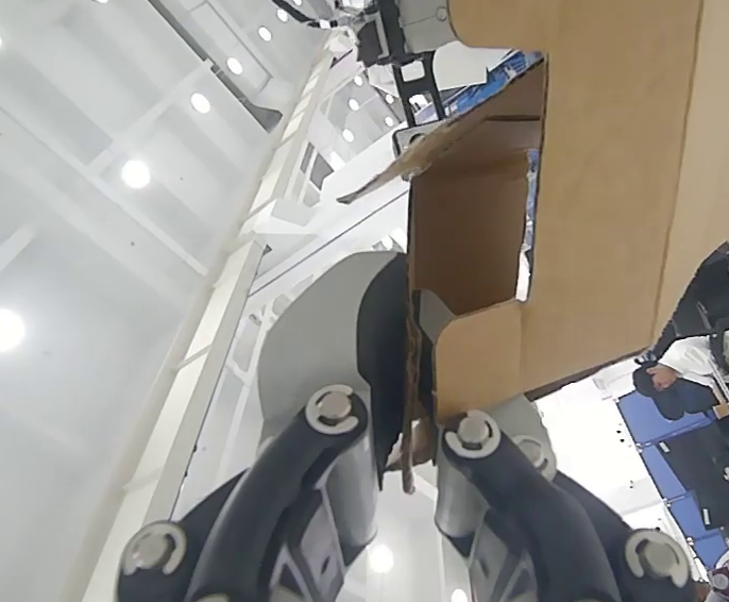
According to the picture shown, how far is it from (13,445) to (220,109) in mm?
5805

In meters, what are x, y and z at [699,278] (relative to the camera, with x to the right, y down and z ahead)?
(2.758, -0.189, 3.943)

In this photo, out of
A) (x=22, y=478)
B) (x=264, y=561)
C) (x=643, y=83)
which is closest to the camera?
(x=264, y=561)

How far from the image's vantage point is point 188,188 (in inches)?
310.63

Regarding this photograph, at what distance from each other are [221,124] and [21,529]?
6.267 m

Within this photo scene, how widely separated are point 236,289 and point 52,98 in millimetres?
3198

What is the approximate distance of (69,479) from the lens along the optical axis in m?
5.390

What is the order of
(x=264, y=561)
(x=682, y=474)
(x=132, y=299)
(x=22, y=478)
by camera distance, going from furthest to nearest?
(x=132, y=299) > (x=22, y=478) > (x=682, y=474) > (x=264, y=561)

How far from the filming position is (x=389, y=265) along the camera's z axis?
0.398ft

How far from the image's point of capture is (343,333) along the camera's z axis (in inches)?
4.25

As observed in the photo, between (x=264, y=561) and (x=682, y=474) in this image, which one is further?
(x=682, y=474)

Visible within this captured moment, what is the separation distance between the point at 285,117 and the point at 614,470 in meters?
7.837

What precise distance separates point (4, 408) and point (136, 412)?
4.234 ft

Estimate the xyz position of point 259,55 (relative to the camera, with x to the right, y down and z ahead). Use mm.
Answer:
(-1775, -4155, 8683)

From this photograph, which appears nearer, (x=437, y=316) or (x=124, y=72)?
(x=437, y=316)

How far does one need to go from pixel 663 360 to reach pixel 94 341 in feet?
19.139

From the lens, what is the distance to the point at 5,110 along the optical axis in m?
5.832

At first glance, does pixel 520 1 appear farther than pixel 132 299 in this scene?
No

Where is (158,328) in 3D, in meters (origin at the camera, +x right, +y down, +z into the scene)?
(-2.632, 0.348, 6.692)

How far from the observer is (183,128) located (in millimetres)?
8058

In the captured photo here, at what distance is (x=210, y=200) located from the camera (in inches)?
320.85

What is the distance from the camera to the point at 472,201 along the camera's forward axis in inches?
5.44

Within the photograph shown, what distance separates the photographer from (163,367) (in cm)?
618.1
